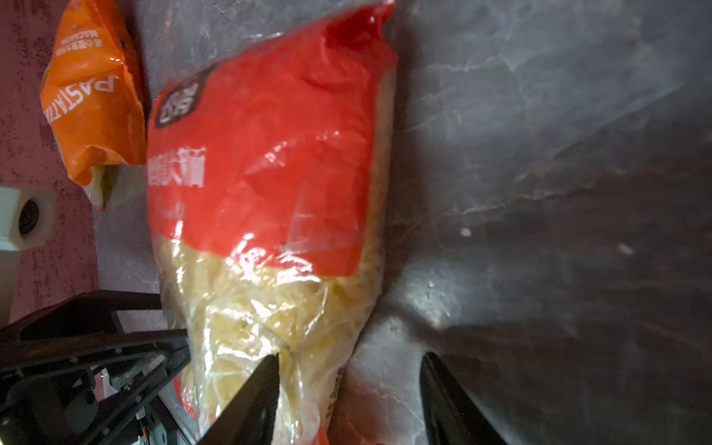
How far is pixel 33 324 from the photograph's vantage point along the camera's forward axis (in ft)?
0.455

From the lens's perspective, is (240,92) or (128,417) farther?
(128,417)

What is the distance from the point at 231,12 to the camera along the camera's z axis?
15.5cm

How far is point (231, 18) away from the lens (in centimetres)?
15.5

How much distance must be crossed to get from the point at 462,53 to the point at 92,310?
0.254 meters

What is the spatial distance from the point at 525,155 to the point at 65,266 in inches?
28.98

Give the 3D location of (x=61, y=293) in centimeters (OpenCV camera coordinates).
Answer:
(-56.4, 12.6, 48.4)

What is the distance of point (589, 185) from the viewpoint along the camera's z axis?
71 mm

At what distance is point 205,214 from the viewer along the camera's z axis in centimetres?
10.3

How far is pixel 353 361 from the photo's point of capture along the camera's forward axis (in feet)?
0.411

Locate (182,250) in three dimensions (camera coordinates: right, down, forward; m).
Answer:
(-0.078, 0.012, 0.115)

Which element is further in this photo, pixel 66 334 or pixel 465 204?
pixel 66 334

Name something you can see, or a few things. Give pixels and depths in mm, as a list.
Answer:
- orange short-pasta bag (94,98): 227 mm

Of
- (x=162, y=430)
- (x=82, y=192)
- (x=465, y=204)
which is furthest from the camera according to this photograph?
(x=82, y=192)

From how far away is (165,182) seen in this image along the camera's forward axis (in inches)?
4.58

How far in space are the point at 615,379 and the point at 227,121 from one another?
138mm

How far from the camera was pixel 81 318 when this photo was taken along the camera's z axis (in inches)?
6.72

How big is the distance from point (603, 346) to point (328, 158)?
90mm
